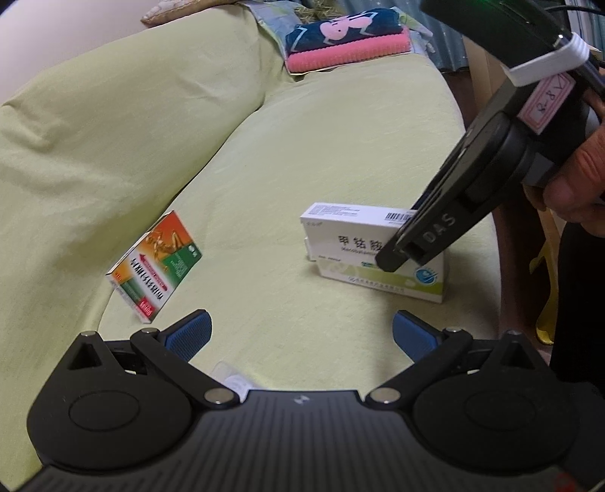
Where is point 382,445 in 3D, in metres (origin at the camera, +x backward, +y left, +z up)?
(-0.042, -0.015, -0.038)

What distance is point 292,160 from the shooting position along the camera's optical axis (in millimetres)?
468

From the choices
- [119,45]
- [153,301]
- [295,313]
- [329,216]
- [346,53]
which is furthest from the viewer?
[346,53]

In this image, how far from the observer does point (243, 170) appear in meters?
0.53

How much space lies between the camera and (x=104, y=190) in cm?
43.8

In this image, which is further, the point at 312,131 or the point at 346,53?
the point at 346,53

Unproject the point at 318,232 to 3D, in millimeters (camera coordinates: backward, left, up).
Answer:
(-234, -13, 11)

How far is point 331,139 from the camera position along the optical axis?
464 mm

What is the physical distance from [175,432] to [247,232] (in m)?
0.35

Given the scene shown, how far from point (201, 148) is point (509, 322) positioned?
84.6 cm

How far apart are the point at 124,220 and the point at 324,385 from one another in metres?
0.50

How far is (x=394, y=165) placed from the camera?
349 mm

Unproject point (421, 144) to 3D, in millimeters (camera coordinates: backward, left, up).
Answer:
(-359, -170, 145)

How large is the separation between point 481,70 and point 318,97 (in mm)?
492

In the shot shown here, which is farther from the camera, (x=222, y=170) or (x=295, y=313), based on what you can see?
(x=222, y=170)

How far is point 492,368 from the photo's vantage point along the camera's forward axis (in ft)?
0.20

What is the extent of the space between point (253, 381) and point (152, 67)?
2.292ft

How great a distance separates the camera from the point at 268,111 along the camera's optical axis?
30.20 inches

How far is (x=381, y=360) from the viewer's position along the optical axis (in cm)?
18.5

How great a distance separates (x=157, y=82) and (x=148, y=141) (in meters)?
0.16

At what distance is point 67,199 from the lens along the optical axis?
372mm

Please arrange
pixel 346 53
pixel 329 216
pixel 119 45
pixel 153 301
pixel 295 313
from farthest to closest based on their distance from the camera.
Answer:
pixel 346 53
pixel 119 45
pixel 153 301
pixel 295 313
pixel 329 216

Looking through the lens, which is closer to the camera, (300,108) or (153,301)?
(153,301)
